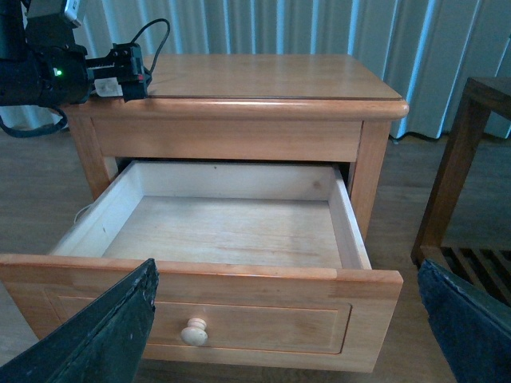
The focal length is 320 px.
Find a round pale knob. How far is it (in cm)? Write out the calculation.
Location: (193, 330)
Edge pixels: (181, 331), (206, 331)
Span in the image = 206 - 181 = 25 px
True span ≈ 2.3 cm
Distance = focal length * true span / span in the image = 320 * 2.3 / 25 = 29.4 cm
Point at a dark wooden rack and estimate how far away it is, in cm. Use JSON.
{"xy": [451, 176], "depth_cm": 68.9}
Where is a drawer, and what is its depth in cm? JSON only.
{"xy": [232, 227], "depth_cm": 49.2}
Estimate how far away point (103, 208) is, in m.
0.44
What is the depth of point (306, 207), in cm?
53.1
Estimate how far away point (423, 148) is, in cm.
143.0
